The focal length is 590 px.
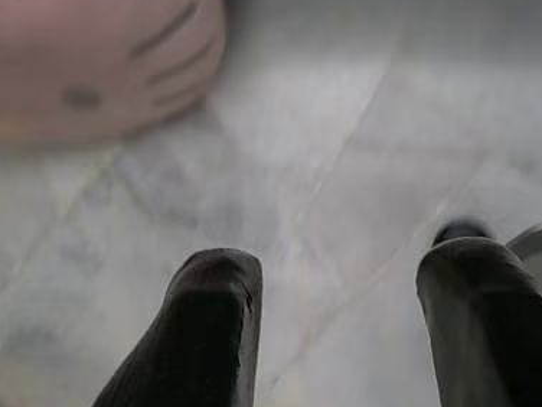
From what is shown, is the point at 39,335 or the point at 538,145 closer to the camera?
the point at 538,145

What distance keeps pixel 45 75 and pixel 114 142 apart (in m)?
0.170

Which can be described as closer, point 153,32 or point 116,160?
point 153,32

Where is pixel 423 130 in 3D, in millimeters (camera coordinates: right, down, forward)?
(161, -77, 618)

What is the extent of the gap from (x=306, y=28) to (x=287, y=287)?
0.280 meters

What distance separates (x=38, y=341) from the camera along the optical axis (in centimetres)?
70.5

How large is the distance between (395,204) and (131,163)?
0.298 metres

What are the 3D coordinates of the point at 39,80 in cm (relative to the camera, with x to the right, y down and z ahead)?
(-20.0, -10.6, 52.6)

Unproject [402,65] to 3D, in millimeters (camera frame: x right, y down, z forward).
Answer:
(139, -145, 621)

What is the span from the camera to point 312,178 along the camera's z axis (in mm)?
640

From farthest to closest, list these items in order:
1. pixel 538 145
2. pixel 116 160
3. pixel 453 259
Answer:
pixel 116 160 > pixel 538 145 > pixel 453 259

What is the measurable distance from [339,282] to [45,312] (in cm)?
34.9

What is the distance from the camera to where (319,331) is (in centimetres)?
64.0

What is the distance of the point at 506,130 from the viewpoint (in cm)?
60.3

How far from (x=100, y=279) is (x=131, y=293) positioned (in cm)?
4.1

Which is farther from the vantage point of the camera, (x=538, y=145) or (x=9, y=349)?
(x=9, y=349)

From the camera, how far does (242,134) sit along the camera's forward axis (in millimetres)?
652

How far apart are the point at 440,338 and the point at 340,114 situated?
0.558 meters

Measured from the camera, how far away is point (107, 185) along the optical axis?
2.244 ft

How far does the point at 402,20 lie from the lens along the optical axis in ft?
2.036

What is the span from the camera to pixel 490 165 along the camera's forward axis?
0.606m

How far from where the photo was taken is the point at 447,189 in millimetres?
614

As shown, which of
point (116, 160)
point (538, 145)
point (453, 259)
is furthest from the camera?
point (116, 160)
